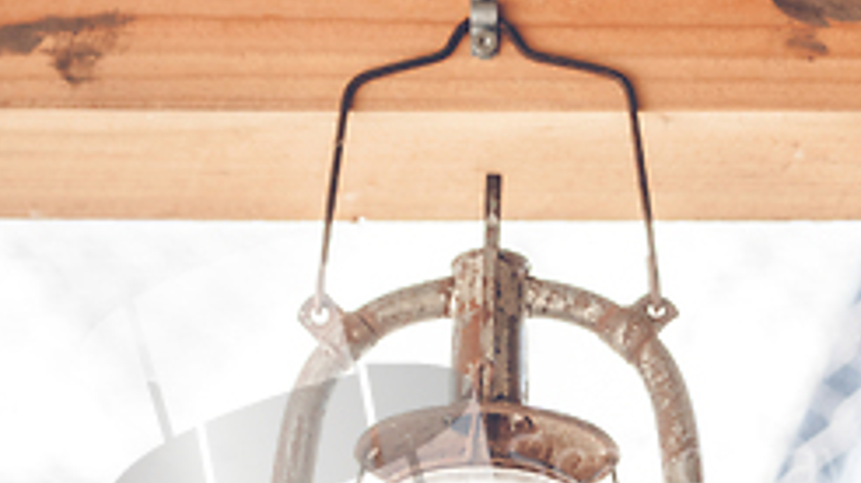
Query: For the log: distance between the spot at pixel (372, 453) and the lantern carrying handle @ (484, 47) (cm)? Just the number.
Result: 14.9
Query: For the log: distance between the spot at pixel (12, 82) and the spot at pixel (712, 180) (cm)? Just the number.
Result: 24.2
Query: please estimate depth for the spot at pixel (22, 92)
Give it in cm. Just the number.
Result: 72.8
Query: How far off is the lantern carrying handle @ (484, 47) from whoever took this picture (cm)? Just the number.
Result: 72.3
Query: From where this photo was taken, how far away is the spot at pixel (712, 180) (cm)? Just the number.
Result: 78.0
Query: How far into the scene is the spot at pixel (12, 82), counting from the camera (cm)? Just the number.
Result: 73.0
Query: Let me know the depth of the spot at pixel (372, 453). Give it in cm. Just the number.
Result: 66.4
